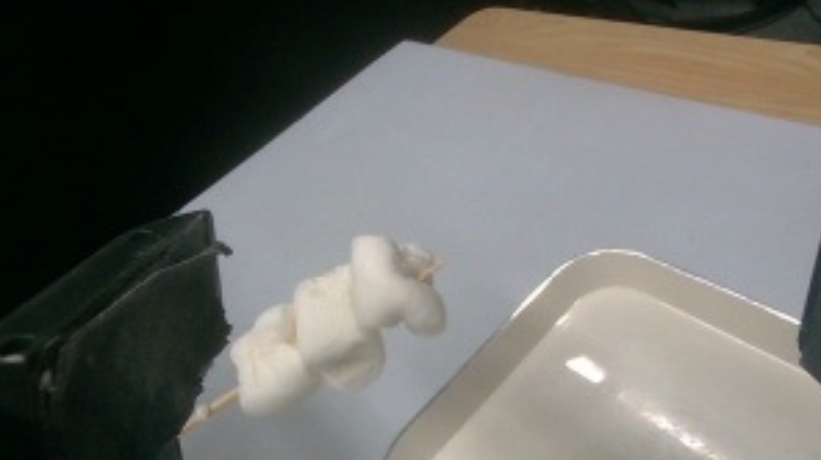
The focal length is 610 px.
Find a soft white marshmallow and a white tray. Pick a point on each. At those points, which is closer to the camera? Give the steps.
Soft white marshmallow: pixel (395, 297), depth ≈ 13.3 cm
White tray: pixel (633, 417), depth ≈ 22.8 cm
Compare the depths: 13.3 < 22.8
Closer to the camera: soft white marshmallow
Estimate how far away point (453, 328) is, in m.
0.293
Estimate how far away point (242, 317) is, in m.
0.357
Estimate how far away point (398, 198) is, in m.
0.388
